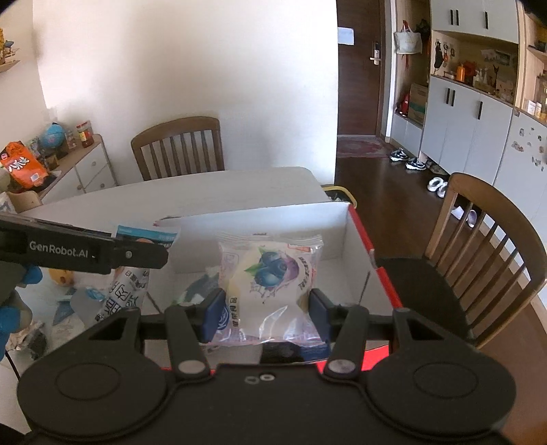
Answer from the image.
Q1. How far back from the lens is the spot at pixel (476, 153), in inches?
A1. 53.8 in

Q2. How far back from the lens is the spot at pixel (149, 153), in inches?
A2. 45.4 in

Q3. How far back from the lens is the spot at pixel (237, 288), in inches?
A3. 5.3 in

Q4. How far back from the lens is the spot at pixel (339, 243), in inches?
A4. 15.2 in

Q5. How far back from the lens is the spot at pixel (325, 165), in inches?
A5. 54.6 in

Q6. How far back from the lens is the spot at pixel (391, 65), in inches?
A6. 83.7 in

